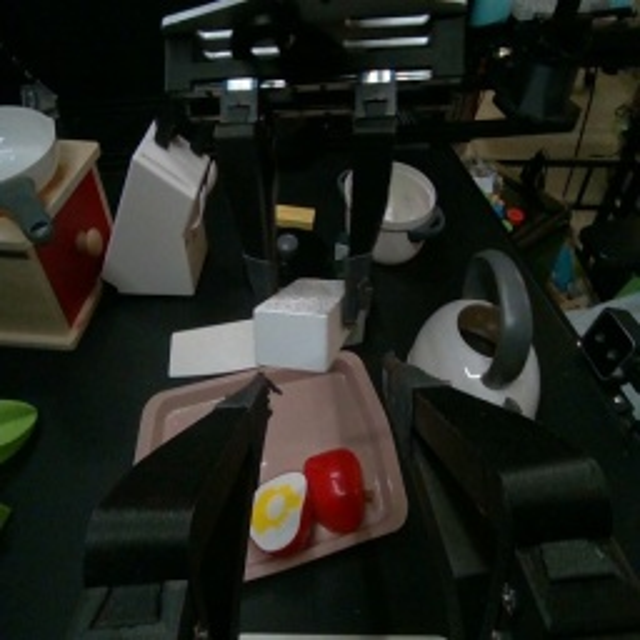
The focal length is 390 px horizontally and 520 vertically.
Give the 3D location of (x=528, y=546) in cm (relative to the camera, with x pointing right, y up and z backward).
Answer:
(3.8, -3.1, -7.2)

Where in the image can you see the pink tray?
(311, 421)

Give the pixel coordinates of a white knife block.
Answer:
(171,213)

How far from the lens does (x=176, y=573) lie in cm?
6.9

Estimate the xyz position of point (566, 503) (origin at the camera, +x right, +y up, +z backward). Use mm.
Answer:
(45, -25, -72)

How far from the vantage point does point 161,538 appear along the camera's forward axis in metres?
0.069

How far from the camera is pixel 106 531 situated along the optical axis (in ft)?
0.229

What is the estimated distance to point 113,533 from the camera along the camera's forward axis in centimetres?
7.0

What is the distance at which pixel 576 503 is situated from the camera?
0.072m

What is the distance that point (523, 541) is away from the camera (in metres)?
0.072

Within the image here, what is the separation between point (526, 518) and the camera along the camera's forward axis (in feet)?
0.234

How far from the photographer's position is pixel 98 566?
6.8 centimetres
